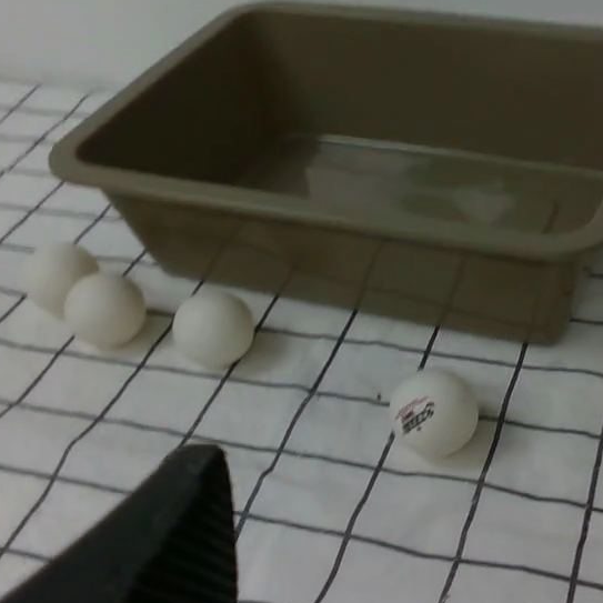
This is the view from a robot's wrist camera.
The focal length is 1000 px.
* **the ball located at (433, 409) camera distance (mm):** 432
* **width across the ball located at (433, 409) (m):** 0.038
